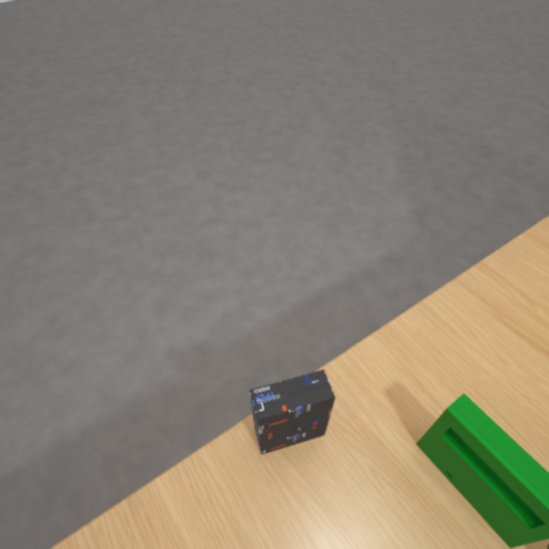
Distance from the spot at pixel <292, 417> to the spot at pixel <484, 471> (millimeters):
152
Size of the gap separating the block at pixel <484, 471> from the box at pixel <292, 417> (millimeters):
83
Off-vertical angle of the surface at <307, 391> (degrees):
90
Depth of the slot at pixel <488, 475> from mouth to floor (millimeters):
6
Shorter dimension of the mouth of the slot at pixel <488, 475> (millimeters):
21
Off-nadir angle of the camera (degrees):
40
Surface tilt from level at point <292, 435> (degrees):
90
